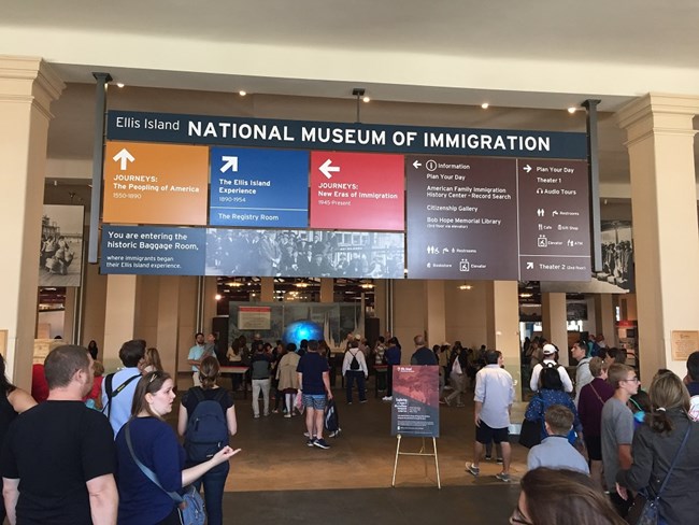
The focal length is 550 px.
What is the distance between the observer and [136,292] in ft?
34.4

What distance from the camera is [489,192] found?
446cm

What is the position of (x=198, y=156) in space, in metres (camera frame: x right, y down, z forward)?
(-1.17, -0.82, 4.23)

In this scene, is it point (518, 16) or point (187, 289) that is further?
point (187, 289)

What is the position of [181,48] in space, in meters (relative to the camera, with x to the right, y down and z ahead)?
(-1.29, -1.64, 4.19)

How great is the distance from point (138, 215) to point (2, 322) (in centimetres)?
118

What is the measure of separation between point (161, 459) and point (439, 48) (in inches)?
141

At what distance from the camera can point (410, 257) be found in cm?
430

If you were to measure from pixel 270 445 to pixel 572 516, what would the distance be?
6.87 metres

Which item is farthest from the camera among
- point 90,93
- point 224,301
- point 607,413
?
point 224,301

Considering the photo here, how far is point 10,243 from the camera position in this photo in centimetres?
391

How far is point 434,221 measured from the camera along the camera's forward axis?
14.4 ft

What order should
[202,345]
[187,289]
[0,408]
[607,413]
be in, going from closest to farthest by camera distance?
[0,408] < [607,413] < [202,345] < [187,289]

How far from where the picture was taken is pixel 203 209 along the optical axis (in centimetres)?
416

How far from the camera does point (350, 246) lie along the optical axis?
4.29m

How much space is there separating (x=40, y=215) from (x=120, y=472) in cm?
271

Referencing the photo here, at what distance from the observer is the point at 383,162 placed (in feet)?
14.4

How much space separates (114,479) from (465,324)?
17.8 metres

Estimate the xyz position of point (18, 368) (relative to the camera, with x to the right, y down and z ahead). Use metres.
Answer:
(-2.37, 0.76, 3.93)

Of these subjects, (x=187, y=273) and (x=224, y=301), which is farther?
(x=224, y=301)

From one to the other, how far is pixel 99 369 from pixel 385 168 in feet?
10.2

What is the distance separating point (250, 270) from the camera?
4.14 m

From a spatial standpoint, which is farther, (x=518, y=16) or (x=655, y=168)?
(x=655, y=168)
